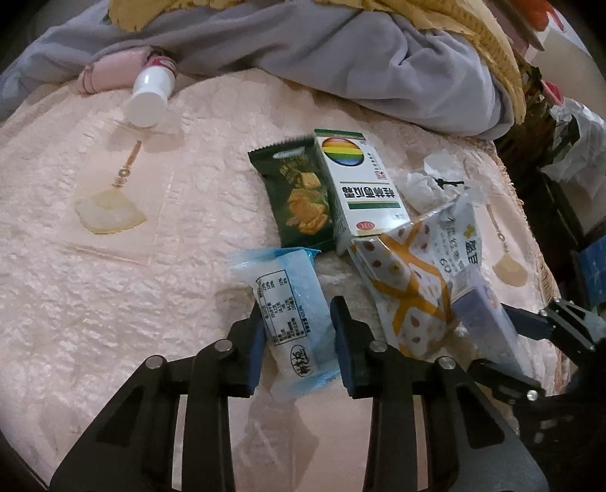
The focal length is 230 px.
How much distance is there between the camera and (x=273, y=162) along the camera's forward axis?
0.160m

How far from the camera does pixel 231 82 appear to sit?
0.199m

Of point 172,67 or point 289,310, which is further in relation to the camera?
point 172,67

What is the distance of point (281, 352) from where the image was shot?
9.4 centimetres

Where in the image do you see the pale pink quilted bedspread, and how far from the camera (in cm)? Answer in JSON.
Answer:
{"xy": [113, 284], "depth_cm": 11.1}

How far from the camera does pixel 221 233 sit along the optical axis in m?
0.145

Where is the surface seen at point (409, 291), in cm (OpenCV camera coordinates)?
(5.9, 2.4, 11.4)

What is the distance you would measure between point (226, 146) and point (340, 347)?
0.176 m

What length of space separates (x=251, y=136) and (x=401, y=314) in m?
0.183

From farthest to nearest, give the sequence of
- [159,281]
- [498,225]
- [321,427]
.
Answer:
[498,225]
[159,281]
[321,427]

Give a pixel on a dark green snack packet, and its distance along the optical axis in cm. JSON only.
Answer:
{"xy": [299, 197], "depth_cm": 14.5}

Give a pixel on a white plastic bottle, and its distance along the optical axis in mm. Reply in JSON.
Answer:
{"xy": [150, 98], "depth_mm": 140}

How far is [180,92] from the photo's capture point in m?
0.182

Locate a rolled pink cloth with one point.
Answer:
[110,72]

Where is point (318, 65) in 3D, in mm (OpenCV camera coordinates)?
(20, -195, 194)

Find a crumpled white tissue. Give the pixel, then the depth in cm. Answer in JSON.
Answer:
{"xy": [428, 181], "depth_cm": 16.9}

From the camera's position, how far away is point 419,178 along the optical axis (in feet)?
0.570

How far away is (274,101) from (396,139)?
13.9 centimetres

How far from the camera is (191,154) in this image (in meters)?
0.172

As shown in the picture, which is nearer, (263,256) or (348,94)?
(263,256)

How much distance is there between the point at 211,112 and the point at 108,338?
0.212m

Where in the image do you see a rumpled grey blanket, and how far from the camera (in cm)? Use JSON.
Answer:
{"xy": [378, 56], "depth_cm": 16.2}

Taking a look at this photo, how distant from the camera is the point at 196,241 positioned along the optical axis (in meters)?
0.139
